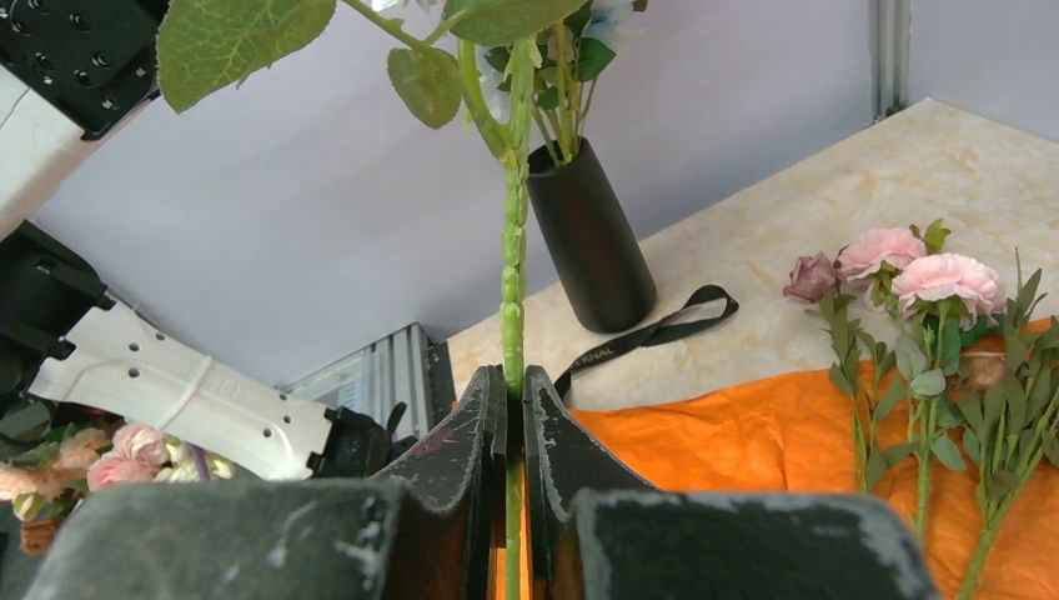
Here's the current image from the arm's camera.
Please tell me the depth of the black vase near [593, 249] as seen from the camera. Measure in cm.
Roughly 55 centimetres.
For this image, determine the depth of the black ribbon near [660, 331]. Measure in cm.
Estimated at 59 centimetres.
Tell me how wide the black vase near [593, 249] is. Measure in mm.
roughly 86 millimetres
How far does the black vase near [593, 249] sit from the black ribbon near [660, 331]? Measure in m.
My estimate is 0.12 metres.
